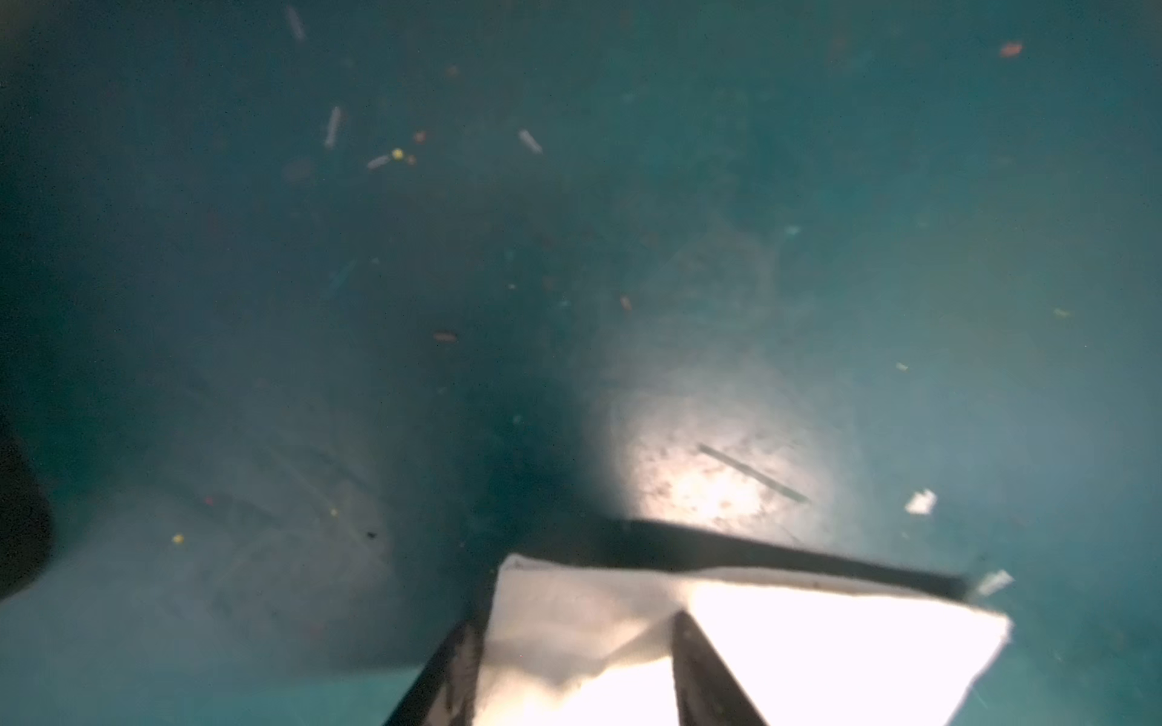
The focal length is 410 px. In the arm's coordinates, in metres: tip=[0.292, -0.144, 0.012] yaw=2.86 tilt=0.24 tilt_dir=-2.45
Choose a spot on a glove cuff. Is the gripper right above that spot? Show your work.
Glove cuff: at (816, 627)
Going straight down, the gripper lands at: (573, 624)
Gap right in the picture ≈ 0.056 m
Gap up in the picture ≈ 0.000 m
Picture right, in the arm's axes = (cos(yaw), sin(yaw)) = (cos(2.86), sin(2.86)) = (-0.961, 0.278)
Picture up, in the arm's axes = (-sin(yaw), cos(yaw)) = (-0.278, -0.961)
Move = gap right × picture right + gap up × picture up = 0.056 × (-0.961, 0.278) + 0.000 × (-0.278, -0.961) = (-0.054, 0.016) m
New position = tip + move = (0.292, -0.144) + (-0.054, 0.016) = (0.238, -0.128) m
Distance to move = √((-0.054)² + 0.016²) = 0.056 m
Lined up (within 0.02 m)? 0.056 ≥ 0.02, so no
